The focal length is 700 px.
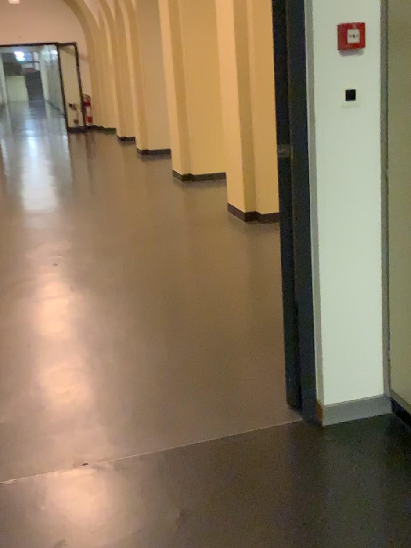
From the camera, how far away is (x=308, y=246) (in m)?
2.57

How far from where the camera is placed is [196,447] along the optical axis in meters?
2.73

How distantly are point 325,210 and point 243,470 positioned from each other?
38.9 inches

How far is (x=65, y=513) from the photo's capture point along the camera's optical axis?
2372 millimetres

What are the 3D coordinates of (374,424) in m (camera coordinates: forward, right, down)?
(2.82, 0.68, 0.60)

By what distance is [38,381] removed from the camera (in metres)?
3.40

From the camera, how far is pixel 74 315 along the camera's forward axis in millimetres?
4246

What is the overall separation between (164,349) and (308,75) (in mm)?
1787

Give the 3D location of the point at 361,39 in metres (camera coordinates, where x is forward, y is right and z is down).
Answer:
(2.42, 0.56, -0.83)

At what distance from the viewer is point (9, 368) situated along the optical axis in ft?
11.7

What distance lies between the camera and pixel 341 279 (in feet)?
8.74

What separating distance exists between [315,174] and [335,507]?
114cm

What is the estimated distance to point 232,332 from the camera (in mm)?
3847

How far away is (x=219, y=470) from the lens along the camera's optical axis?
8.37ft

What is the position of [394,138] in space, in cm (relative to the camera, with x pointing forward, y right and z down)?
(245, 68, -48)
